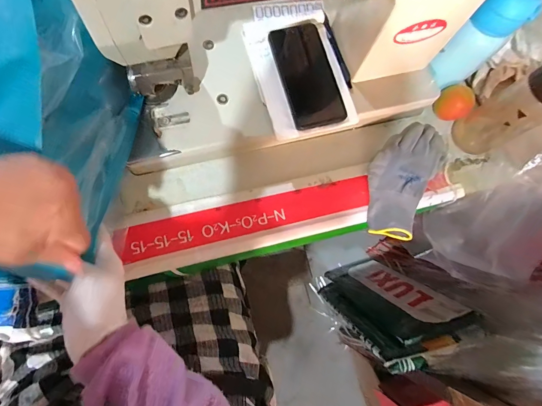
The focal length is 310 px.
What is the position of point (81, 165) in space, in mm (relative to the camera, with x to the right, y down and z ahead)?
(-217, -43, 327)

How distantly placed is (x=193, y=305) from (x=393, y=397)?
52.3cm

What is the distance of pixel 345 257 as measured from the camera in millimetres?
1220

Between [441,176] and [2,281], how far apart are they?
0.65m

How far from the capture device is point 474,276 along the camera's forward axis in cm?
85.7

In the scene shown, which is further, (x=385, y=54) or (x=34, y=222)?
(x=385, y=54)

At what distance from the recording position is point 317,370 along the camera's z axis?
1101mm

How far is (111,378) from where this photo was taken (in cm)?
25.3

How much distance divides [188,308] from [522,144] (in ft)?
1.96

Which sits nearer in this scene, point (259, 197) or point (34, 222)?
point (34, 222)

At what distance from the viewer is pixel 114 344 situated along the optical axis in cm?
25.7

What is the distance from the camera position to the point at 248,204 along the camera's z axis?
470 millimetres

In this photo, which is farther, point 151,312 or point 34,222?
point 151,312

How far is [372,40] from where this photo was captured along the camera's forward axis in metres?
0.41

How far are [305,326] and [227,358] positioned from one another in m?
0.70

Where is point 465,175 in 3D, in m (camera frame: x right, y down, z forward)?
(0.308, -0.046, 0.535)

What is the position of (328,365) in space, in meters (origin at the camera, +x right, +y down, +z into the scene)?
(0.187, 0.559, 1.103)

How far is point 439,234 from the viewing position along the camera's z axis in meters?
0.61

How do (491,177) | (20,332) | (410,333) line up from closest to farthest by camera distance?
(20,332) → (491,177) → (410,333)

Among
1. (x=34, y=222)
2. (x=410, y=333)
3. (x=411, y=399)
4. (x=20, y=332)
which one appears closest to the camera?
(x=34, y=222)

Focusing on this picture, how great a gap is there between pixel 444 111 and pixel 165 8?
1.553ft

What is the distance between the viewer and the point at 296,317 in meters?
1.11

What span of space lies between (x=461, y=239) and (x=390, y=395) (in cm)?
40.4
